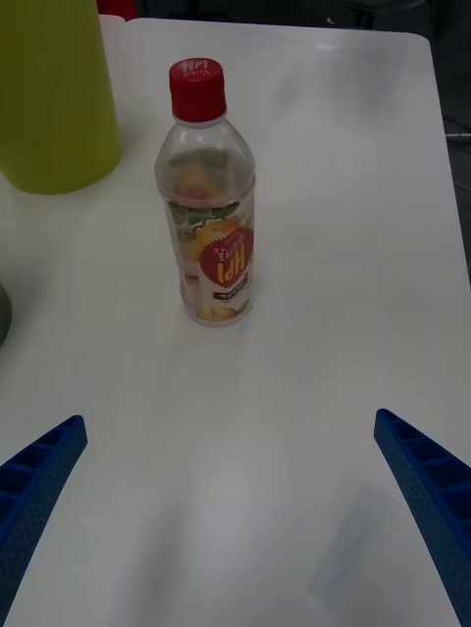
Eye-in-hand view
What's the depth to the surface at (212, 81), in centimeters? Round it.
About 20 centimeters.

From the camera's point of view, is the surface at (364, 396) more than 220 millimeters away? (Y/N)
Y

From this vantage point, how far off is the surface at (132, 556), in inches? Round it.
10 inches from the camera.

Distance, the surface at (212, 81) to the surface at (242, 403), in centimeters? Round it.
Somewhere around 23 centimeters.

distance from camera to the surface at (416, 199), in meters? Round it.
Approximately 0.46 meters.

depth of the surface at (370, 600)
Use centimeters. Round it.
I'd estimate 24 centimeters.

